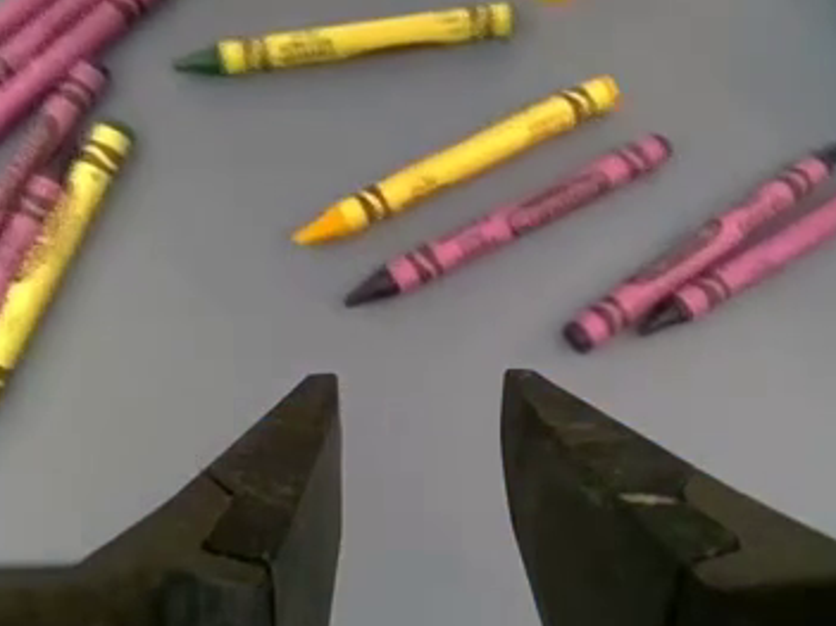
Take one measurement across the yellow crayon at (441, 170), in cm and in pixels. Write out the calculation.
Actual size ≈ 9.2 cm
Edges: (297, 240), (614, 87)
Size in pixels = √((614 - 297)² + (240 - 87)²) = 352 px
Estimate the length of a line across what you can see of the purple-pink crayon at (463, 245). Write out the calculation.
Actual size ≈ 9.2 cm
Edges: (347, 304), (668, 143)
Size in pixels = √((668 - 347)² + (304 - 143)²) = 359 px
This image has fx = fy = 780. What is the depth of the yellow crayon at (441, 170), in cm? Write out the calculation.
Depth = focal length · actual size / size in pixels = 780 · 9.2 / 352 = 20.4 cm
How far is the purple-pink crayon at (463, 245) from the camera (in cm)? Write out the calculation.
Depth = focal length · actual size / size in pixels = 780 · 9.2 / 359 = 20.0 cm
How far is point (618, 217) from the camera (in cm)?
20.1
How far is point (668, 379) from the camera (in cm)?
19.1
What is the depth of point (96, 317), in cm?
19.4
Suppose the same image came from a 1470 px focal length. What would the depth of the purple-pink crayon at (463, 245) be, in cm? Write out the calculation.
Depth = focal length · actual size / size in pixels = 1470 · 9.2 / 359 = 37.7 cm
